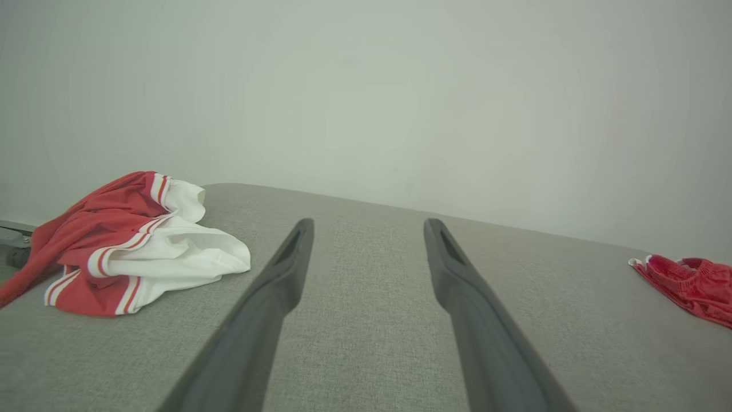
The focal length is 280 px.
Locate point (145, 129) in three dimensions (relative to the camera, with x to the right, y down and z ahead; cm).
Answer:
(-47.9, -19.1, 57.5)

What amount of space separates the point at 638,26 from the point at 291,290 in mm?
806

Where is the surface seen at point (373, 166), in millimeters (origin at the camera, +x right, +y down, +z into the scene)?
(13, -116, 624)

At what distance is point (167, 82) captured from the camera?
0.538 metres

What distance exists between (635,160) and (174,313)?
2.980 ft

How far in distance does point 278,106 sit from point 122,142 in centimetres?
36.5

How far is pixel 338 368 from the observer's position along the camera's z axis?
0.226m

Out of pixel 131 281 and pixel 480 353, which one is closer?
pixel 480 353

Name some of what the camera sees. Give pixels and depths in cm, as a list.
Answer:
- red-and-white garment [142,246]: 27.0 cm

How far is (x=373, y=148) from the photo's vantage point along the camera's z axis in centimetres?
60.8

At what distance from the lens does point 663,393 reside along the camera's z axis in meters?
0.248

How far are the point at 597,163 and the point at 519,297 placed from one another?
506 millimetres

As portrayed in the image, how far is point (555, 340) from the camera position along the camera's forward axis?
28.3 cm

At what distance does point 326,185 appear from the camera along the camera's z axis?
64.1cm

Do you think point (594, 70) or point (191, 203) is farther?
point (594, 70)

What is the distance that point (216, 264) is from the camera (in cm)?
27.9

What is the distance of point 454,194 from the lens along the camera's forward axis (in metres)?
0.654

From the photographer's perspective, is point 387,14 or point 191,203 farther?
point 387,14
